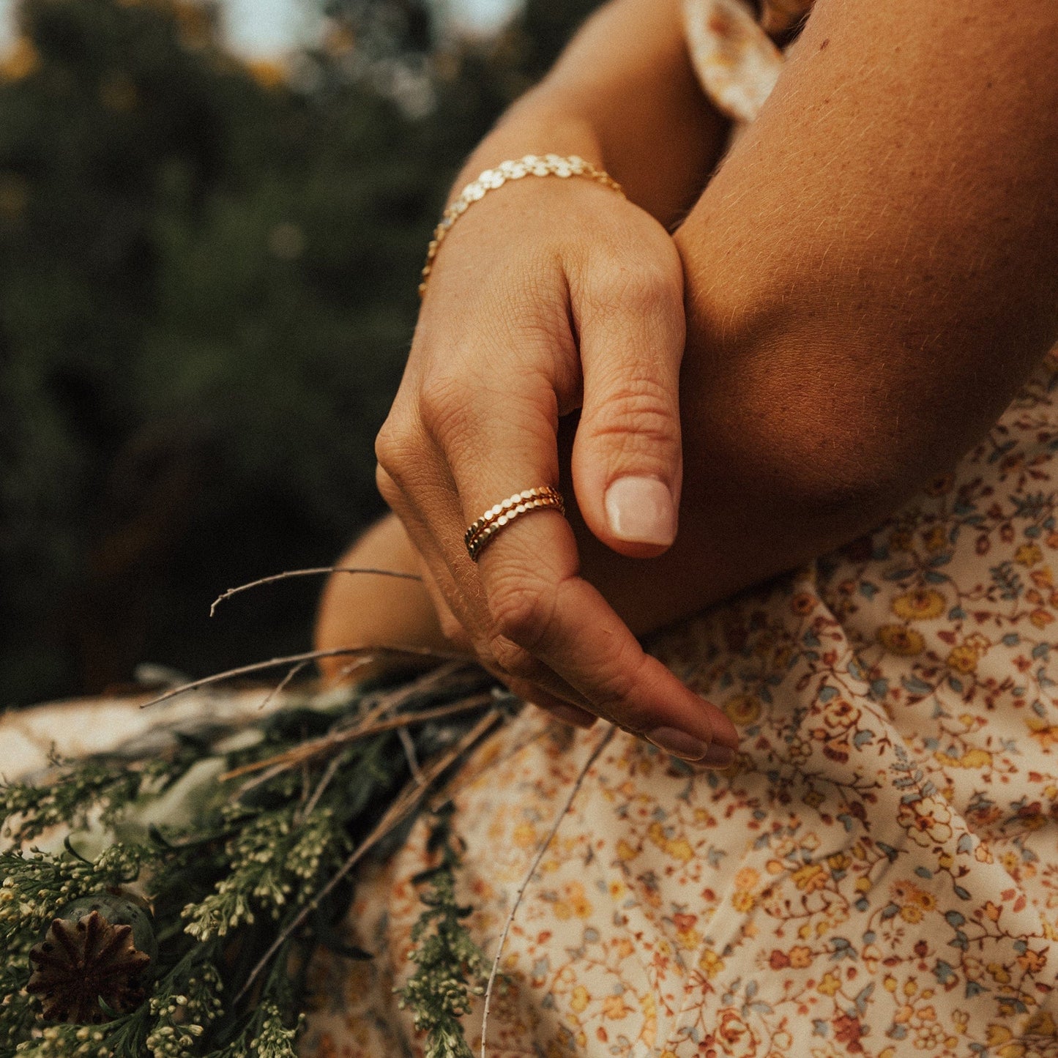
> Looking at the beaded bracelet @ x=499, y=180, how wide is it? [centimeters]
0.4 cm.
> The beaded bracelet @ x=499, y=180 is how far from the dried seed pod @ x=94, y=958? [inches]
7.2 in.
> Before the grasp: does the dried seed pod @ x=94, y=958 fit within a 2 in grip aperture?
Yep.
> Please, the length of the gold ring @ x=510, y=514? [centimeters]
1.9 cm.
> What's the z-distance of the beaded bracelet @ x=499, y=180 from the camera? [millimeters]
283 mm.
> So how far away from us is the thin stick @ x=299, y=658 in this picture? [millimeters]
307 mm.
